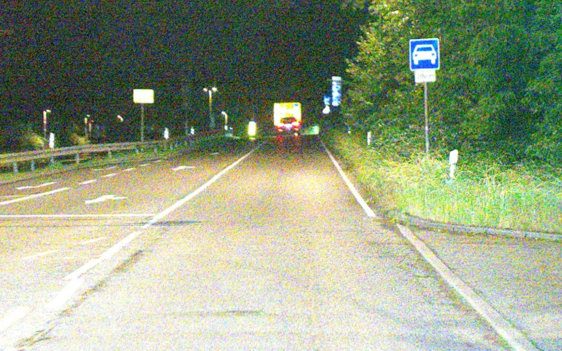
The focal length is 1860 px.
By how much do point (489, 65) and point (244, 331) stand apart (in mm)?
21190

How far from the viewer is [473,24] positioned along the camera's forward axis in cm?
3846

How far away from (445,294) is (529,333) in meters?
3.62

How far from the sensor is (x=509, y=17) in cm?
3542

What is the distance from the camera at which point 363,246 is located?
24.9m

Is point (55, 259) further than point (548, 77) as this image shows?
No

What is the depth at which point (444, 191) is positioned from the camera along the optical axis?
28.9m

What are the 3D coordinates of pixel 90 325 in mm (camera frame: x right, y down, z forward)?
(-1539, 1204, 14963)

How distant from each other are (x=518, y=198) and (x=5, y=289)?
34.7 ft

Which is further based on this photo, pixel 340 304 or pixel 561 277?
pixel 561 277

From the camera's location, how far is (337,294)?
17890 millimetres

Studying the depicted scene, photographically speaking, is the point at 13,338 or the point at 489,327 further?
the point at 489,327

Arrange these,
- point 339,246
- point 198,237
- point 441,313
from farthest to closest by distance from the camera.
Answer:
1. point 198,237
2. point 339,246
3. point 441,313

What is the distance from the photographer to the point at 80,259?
22.3 metres

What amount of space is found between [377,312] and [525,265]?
5.52 meters

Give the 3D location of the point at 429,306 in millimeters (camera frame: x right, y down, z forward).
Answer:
(1318, 1157, 16662)

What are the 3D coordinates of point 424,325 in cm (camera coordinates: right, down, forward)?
(116, 120, 1510)

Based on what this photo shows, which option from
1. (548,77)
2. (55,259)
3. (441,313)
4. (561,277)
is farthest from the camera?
(548,77)

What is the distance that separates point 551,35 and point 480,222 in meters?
8.33

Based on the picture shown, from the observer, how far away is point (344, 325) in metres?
15.1

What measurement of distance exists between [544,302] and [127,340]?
445 cm

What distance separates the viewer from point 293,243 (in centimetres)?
2534

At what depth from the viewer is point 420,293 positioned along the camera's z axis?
17901 millimetres
